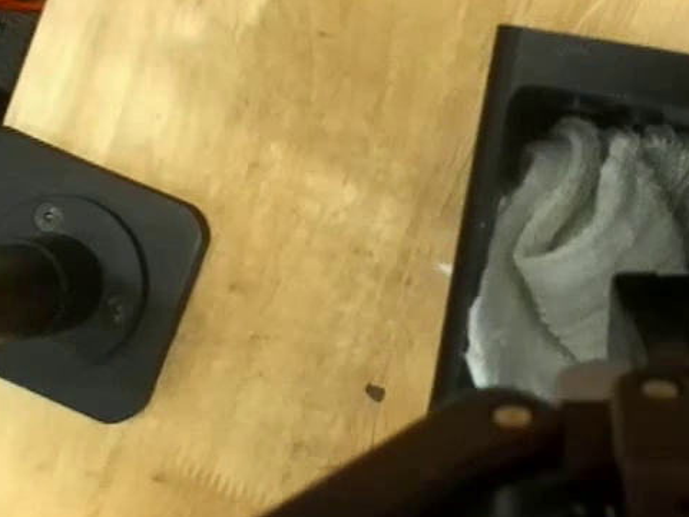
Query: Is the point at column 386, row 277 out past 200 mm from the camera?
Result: Yes
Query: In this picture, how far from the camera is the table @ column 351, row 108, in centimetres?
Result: About 33.5 cm
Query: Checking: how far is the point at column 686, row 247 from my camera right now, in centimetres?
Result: About 22.4 cm
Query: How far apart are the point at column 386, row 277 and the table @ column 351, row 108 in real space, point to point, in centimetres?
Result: About 5.5 cm
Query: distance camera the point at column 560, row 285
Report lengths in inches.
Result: About 8.1 in
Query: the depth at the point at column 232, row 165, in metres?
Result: About 0.346 m
